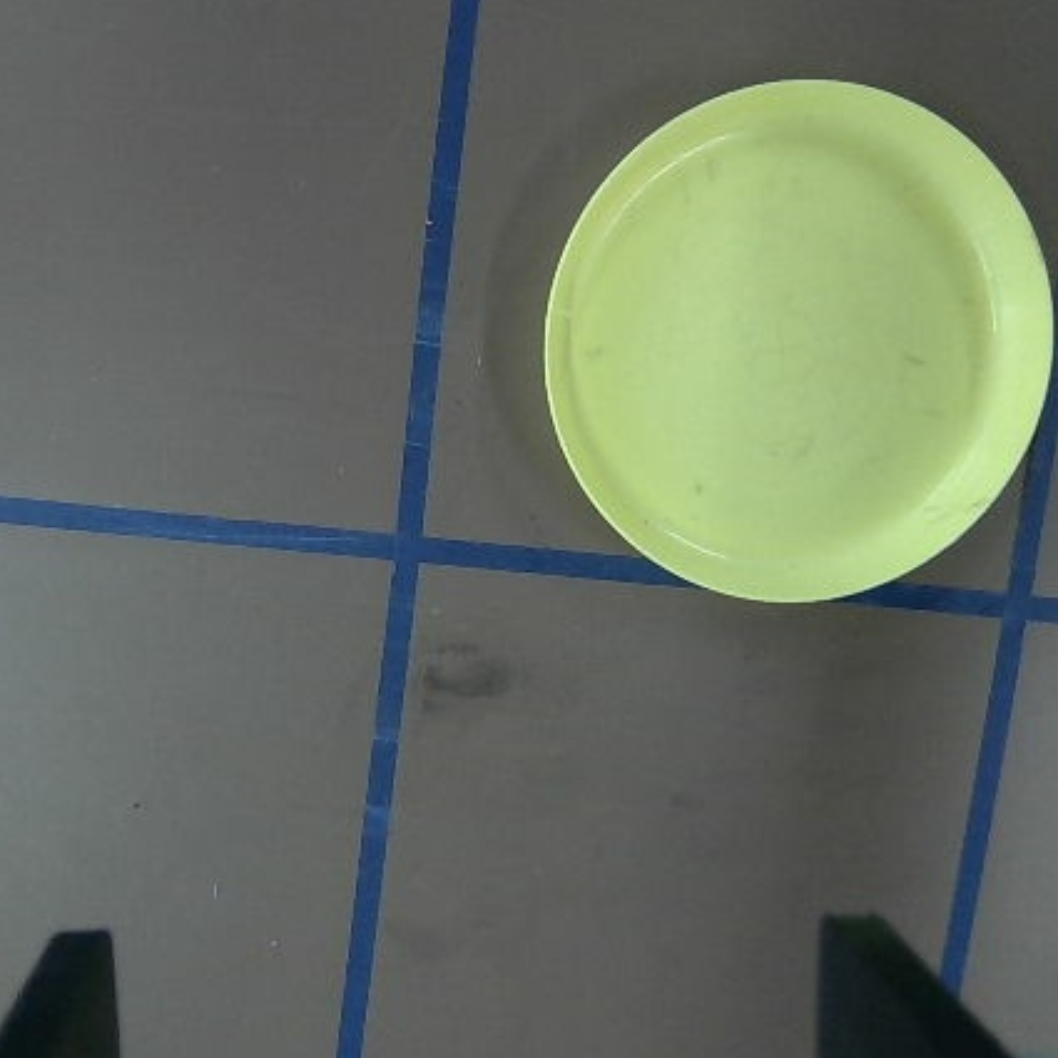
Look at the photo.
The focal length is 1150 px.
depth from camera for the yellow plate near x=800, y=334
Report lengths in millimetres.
About 427 mm

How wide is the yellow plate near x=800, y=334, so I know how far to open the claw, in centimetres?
About 18.4 cm

